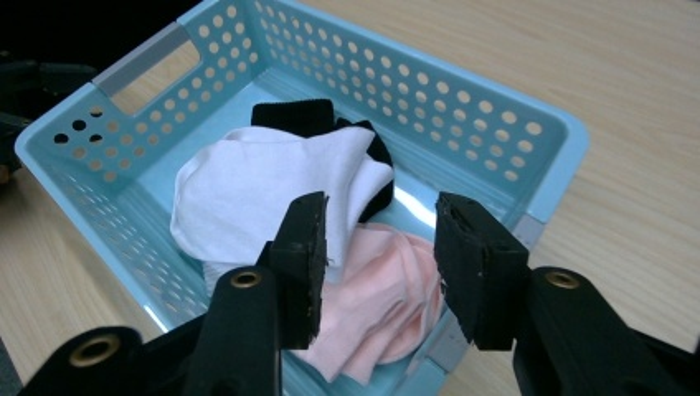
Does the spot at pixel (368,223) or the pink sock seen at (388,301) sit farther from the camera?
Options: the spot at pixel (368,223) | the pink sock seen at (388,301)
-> the spot at pixel (368,223)
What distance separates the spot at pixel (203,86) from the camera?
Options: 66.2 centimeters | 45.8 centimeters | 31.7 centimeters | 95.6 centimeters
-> 31.7 centimeters
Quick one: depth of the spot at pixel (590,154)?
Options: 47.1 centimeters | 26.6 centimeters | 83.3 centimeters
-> 26.6 centimeters
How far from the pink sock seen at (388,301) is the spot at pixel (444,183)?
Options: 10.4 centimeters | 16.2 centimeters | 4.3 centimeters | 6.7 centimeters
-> 10.4 centimeters
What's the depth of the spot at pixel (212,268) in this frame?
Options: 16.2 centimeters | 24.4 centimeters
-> 24.4 centimeters
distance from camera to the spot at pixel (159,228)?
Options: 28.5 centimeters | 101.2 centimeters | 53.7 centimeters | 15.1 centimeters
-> 28.5 centimeters
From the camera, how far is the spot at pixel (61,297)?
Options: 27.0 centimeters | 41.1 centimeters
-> 27.0 centimeters
